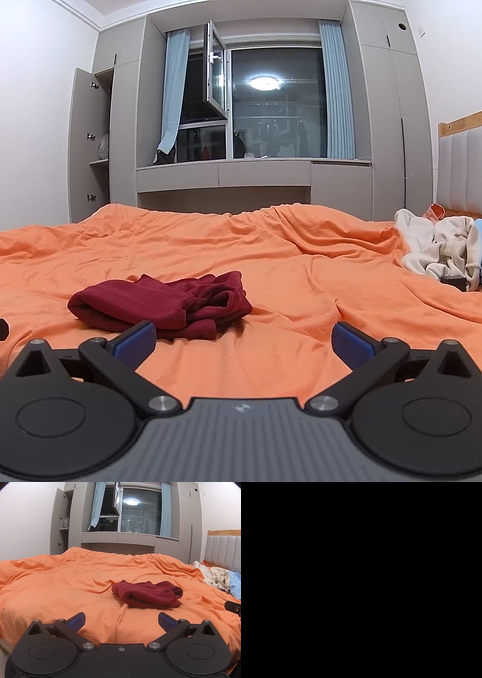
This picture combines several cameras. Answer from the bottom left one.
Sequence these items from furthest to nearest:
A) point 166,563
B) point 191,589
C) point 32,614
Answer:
point 166,563, point 191,589, point 32,614

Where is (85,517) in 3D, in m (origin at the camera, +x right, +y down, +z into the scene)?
(-0.716, -1.350, 1.823)

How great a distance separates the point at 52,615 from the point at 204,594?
679 mm

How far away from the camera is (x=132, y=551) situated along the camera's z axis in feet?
6.572

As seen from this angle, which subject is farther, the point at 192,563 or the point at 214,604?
the point at 192,563

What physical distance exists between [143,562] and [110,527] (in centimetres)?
188.0

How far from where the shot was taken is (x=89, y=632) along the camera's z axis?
180 mm

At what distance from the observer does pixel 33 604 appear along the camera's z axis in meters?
0.195

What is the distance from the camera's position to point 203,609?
1.133 ft

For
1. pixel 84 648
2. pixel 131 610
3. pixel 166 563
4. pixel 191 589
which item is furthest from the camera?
pixel 166 563

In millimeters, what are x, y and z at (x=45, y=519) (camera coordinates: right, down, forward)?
(-1318, -1142, 1349)

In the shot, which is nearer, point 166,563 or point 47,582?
point 47,582

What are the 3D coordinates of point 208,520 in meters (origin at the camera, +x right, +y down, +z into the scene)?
(1.625, -1.240, 1.373)

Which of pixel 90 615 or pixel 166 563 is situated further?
pixel 166 563

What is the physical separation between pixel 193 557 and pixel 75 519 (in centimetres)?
235.3

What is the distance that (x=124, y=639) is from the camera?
184 mm

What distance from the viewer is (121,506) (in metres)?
2.198

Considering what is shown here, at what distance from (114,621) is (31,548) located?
182.2 cm

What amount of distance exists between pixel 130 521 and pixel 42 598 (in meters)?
2.785

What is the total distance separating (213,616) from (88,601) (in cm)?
41.9

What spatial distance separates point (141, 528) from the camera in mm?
2518

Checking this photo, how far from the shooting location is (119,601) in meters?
0.346

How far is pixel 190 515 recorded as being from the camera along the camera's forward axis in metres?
1.560
